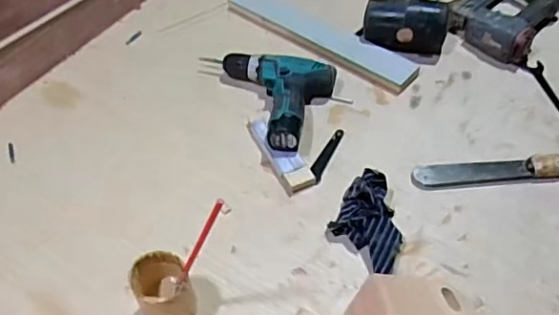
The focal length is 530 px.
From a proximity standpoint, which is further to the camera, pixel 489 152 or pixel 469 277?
pixel 489 152

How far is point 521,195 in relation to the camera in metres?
0.722

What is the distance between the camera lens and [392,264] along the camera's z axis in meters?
0.654

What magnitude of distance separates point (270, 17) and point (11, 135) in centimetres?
48.0

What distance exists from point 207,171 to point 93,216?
16.8 cm

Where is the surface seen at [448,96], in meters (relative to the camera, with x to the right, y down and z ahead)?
(0.271, -0.097, 0.850)

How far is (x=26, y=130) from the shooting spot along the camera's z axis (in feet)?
2.755

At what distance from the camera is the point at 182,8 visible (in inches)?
39.99

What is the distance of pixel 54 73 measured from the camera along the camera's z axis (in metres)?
0.929

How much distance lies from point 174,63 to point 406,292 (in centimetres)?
59.0

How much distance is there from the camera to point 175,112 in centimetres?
84.2

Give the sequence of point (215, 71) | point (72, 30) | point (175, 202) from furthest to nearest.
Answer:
point (72, 30), point (215, 71), point (175, 202)

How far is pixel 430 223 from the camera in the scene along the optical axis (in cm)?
70.8

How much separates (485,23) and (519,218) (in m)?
0.336

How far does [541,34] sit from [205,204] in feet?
2.140

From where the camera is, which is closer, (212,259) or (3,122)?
(212,259)

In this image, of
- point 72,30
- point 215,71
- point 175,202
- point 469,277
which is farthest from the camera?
point 72,30

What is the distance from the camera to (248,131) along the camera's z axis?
81.1 cm

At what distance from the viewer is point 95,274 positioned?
0.671 meters

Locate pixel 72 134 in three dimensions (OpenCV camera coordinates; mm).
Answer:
(-320, -36, 820)

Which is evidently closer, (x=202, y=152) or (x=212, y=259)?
(x=212, y=259)

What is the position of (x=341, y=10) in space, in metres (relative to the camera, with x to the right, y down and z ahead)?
(0.111, -0.262, 0.945)

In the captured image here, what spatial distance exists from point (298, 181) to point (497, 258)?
277 millimetres
